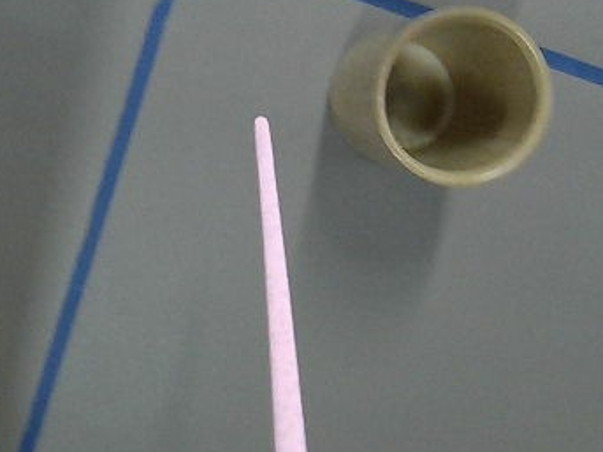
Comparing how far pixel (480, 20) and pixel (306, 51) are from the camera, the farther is pixel (306, 51).
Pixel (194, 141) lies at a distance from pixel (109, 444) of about 20.2 cm.
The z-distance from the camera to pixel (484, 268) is 53.2 cm.
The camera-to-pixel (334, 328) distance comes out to 52.8 cm.
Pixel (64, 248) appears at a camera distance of 49.7 cm.
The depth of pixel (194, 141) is 49.5 cm.
